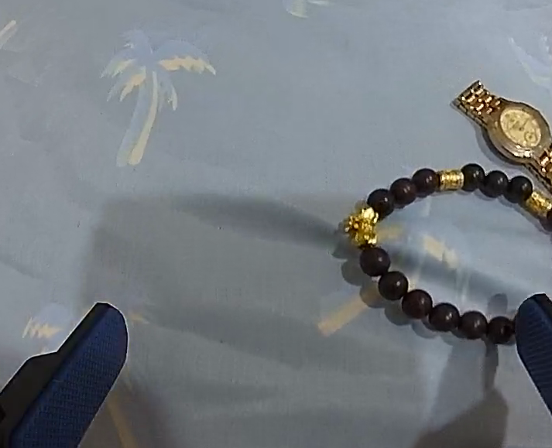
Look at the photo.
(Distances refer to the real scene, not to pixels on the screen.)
If I drew a straight line from pixel <211, 179> to pixel <287, 418>, how long would it be?
Roughly 7.2 cm

Which has the larger depth value, pixel <287, 418> or pixel <254, 17>?
Pixel <254, 17>

Can you see whether pixel <157, 201> or pixel <352, 36> is farther from the camera?
Pixel <352, 36>

From this vantage point, how far off is pixel <280, 0>?
Roughly 17.2 cm

